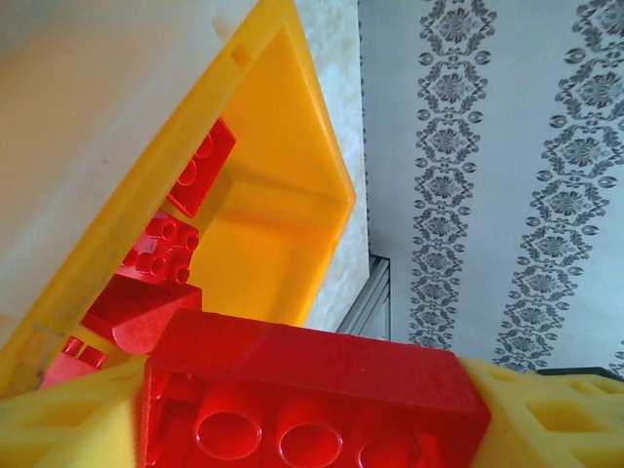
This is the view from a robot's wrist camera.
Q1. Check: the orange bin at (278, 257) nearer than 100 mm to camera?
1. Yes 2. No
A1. 2

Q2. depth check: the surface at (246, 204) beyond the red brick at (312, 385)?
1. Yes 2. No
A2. 1

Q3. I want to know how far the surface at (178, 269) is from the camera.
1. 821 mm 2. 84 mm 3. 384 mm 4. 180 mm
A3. 4

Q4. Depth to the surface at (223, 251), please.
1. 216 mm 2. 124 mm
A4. 1

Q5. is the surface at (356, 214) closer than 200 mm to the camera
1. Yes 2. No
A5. 2

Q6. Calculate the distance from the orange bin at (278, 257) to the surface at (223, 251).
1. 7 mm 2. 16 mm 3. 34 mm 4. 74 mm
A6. 3

